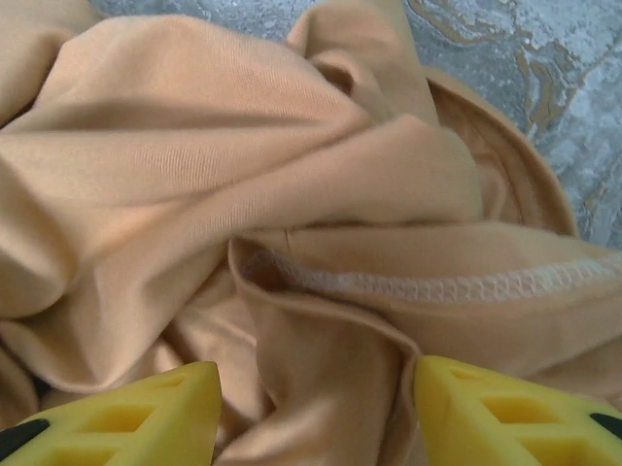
Camera-to-point column 86, row 292 range? Measure in cm. Return JSON.
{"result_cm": 10.9}
farther from camera: point column 328, row 120 than point column 536, row 49? Return JSON.
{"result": false}
Estimate the distance from the camera to point column 537, row 286. Measure in cm. Return JSON.
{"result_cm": 8.7}
What's the as-the-crow-flies distance from point column 293, row 235 to point column 536, row 49? Measure in cm. Return JSON.
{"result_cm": 11.9}
Quick one: point column 531, row 48 or point column 161, row 432, which is farther out from the camera? Return JSON.
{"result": "point column 531, row 48"}
